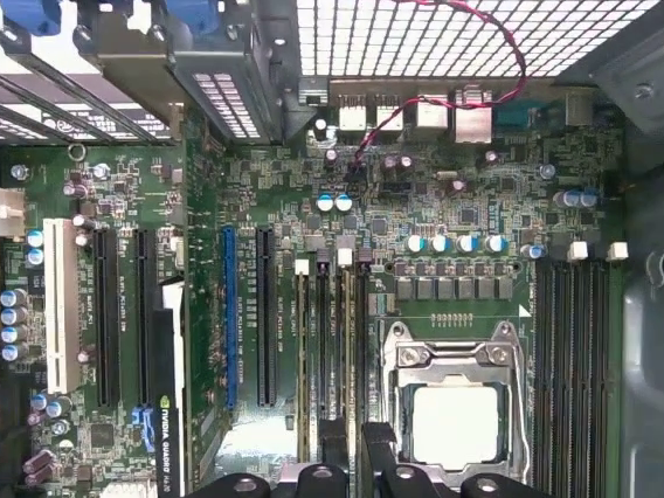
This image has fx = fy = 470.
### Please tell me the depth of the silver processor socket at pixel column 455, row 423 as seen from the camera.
Approx. 233 millimeters

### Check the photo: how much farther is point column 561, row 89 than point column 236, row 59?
Approx. 83 millimeters

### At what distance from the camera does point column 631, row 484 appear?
Approx. 236 millimeters

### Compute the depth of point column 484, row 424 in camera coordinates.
Approx. 233 millimeters

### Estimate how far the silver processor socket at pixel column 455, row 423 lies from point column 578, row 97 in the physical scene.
Approx. 168 millimeters

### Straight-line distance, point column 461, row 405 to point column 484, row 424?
Approx. 16 millimeters

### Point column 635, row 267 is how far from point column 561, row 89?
Approx. 100 millimeters

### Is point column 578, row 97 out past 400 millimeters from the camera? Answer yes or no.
No

